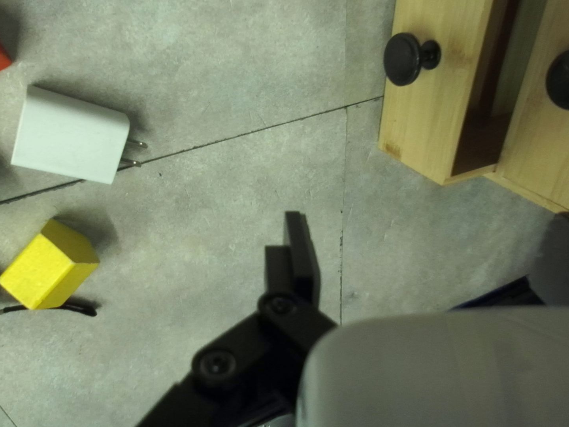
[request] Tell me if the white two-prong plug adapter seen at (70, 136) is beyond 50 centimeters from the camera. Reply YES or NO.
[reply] NO.
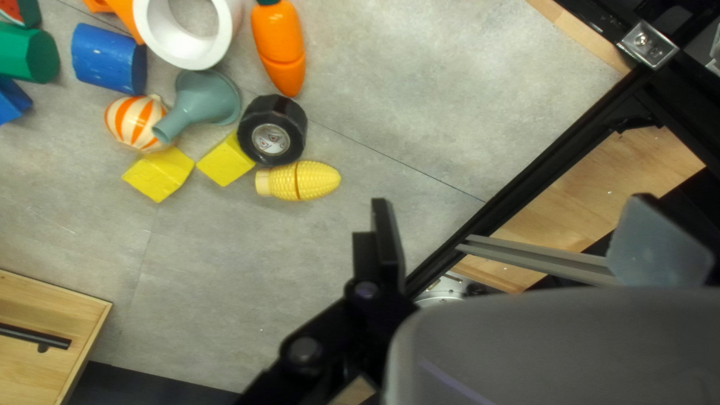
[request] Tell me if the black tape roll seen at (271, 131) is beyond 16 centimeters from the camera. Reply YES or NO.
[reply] YES.
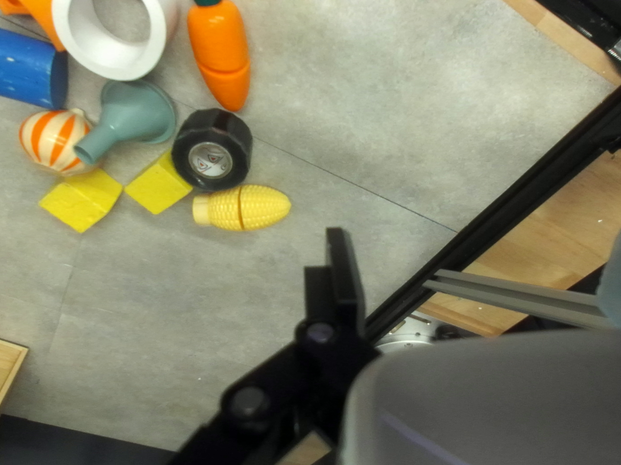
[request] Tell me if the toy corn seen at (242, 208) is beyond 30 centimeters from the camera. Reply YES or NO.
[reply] YES.
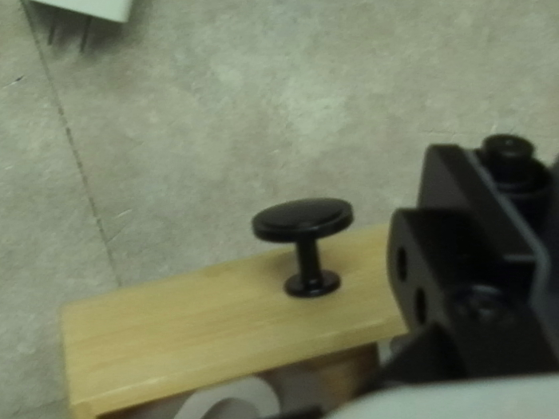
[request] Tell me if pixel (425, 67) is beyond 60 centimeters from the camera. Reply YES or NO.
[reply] NO.
